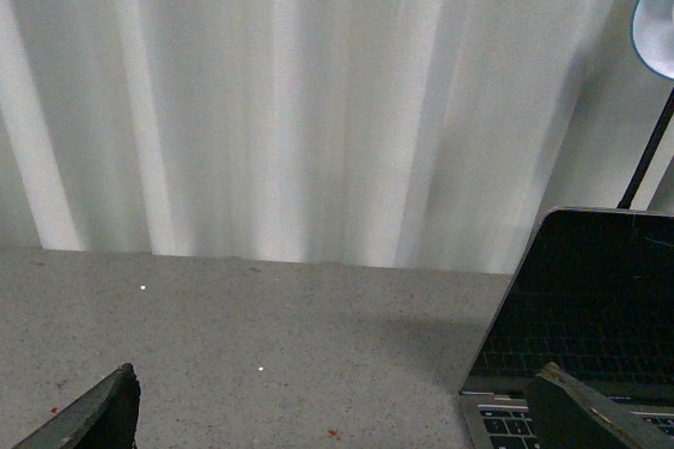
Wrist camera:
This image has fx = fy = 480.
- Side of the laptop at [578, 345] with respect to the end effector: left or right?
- For the laptop at [578, 345], it's right.
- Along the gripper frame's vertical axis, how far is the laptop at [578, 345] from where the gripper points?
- It's 0.162 metres down.
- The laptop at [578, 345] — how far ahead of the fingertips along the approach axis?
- Approximately 0.221 metres.
